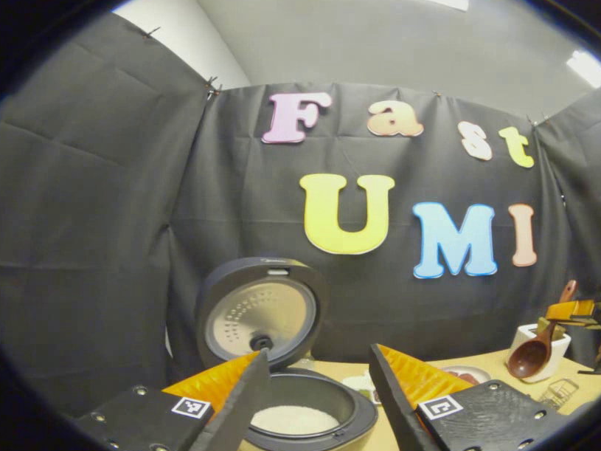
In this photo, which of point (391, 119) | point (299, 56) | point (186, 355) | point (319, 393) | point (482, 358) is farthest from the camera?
point (299, 56)

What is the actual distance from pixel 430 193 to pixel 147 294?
1172mm

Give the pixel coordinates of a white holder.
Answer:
(552, 362)

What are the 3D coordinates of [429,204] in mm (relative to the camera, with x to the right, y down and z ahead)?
(492, -95, 804)

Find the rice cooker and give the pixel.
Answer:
[297, 428]

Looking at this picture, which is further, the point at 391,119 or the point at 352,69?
the point at 352,69

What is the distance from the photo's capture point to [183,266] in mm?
860

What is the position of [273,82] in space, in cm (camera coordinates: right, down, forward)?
(-40.8, -223.9, 267.8)

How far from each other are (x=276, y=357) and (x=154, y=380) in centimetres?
68.3

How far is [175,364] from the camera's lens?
0.791m

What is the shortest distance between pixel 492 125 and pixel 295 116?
107.5cm

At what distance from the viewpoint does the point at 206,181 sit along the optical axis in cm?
94.1

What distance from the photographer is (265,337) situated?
397 mm

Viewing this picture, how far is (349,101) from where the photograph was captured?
99.8 centimetres

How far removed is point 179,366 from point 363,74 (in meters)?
3.403

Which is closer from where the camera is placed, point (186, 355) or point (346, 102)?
point (186, 355)

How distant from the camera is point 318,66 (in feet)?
7.365

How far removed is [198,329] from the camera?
0.304 m

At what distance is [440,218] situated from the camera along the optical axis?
78.2 cm
